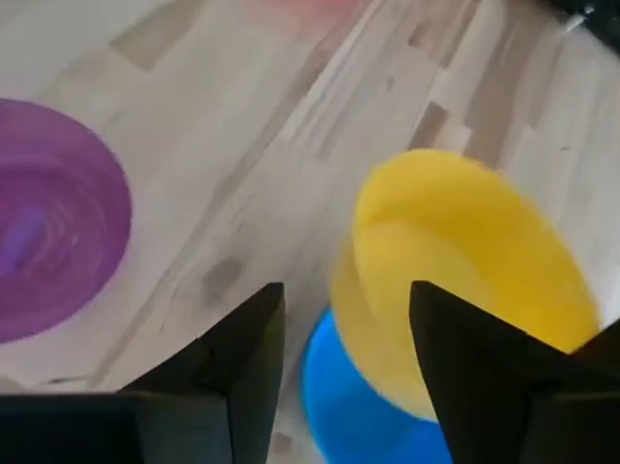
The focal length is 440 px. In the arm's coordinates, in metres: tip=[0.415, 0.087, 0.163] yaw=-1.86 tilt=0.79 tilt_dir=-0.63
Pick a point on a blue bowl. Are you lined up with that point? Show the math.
Blue bowl: pixel (365, 431)
Where the gripper would land if it went straight down: (240, 354)
Gap right in the picture ≈ 0.081 m
Gap up in the picture ≈ -0.044 m
Picture right, in the arm's axes = (cos(yaw), sin(yaw)) = (cos(-1.86), sin(-1.86)) = (-0.285, -0.958)
Picture up, in the arm's axes = (-sin(yaw), cos(yaw)) = (0.958, -0.285)
Move = gap right × picture right + gap up × picture up = 0.081 × (-0.285, -0.958) + (-0.044) × (0.958, -0.285) = (-0.065, -0.065) m
Goal = tip + move = (0.415, 0.087) + (-0.065, -0.065) = (0.350, 0.022) m
Distance to move = √((-0.065)² + (-0.065)²) = 0.092 m
Lined up (within 0.02 m)? 0.092 ≥ 0.02, so no
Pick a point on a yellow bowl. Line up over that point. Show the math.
Yellow bowl: pixel (448, 229)
Where the gripper would land if it went straight down: (240, 354)
Gap right in the picture ≈ 0.082 m
Gap up in the picture ≈ 0.053 m
Picture right, in the arm's axes = (cos(yaw), sin(yaw)) = (cos(-1.86), sin(-1.86)) = (-0.285, -0.958)
Picture up, in the arm's axes = (-sin(yaw), cos(yaw)) = (0.958, -0.285)
Move = gap right × picture right + gap up × picture up = 0.082 × (-0.285, -0.958) + 0.053 × (0.958, -0.285) = (0.027, -0.094) m
Goal = tip + move = (0.415, 0.087) + (0.027, -0.094) = (0.442, -0.007) m
Distance to move = √(0.027² + (-0.094)²) = 0.098 m
Already lined up (within 0.02 m)? 0.098 ≥ 0.02, so no
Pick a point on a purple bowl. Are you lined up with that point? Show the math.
Purple bowl: pixel (4, 203)
Where the gripper would land if it went straight down: (240, 354)
Gap right in the picture ≈ -0.137 m
Gap up in the picture ≈ 0.075 m
Picture right, in the arm's axes = (cos(yaw), sin(yaw)) = (cos(-1.86), sin(-1.86)) = (-0.285, -0.958)
Picture up, in the arm's axes = (-sin(yaw), cos(yaw)) = (0.958, -0.285)
Move = gap right × picture right + gap up × picture up = -0.137 × (-0.285, -0.958) + 0.075 × (0.958, -0.285) = (0.111, 0.110) m
Goal = tip + move = (0.415, 0.087) + (0.111, 0.110) = (0.526, 0.197) m
Distance to move = √(0.111² + 0.110²) = 0.156 m
Lined up (within 0.02 m)? 0.156 ≥ 0.02, so no
